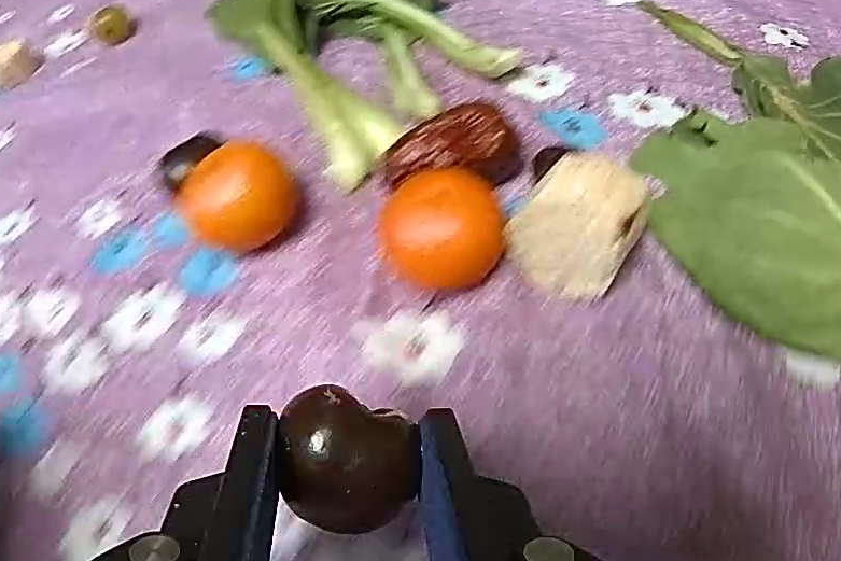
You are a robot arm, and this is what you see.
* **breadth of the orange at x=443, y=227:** 3.3 centimetres
